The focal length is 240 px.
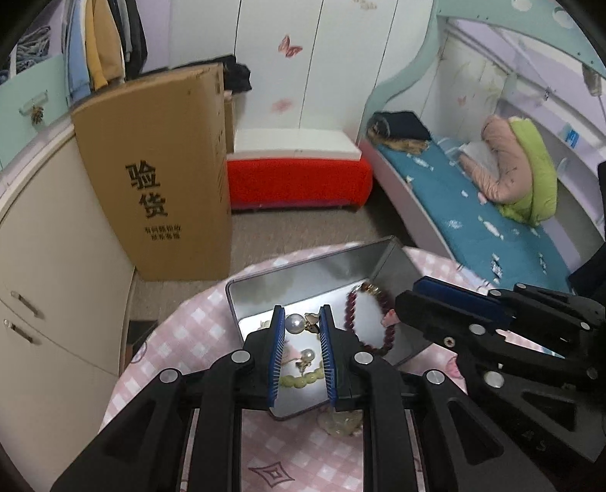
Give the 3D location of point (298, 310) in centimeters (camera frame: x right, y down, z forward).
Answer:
(-0.5, 5.9, 21.3)

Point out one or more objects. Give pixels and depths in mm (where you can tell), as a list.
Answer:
- pearl earring (295, 324): 125 mm
- dark red bead bracelet (374, 322)
- pale green bead bracelet (303, 379)
- cardboard carton (161, 173): 600 mm
- jade pendant (341, 422): 145 mm
- open grey tin box (303, 270): 177 mm

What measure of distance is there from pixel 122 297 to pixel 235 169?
2.535 feet

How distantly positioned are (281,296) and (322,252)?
8.8cm

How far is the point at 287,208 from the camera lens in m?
1.390

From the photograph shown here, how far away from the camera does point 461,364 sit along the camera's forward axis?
0.067 m

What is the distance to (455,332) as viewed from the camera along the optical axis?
7.9cm

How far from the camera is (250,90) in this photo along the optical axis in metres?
0.980

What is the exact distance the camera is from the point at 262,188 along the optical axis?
1164 mm

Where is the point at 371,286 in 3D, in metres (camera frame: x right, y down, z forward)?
(0.071, 0.042, 0.235)

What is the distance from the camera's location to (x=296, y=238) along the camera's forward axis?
4.099 ft

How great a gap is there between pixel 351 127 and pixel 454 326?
151.4 centimetres

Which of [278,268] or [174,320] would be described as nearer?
[278,268]

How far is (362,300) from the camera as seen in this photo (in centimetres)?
22.9

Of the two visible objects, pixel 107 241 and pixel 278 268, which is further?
pixel 107 241

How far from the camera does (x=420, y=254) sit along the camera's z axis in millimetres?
282

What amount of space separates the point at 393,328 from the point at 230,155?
1059 mm

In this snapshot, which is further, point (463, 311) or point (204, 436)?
point (463, 311)
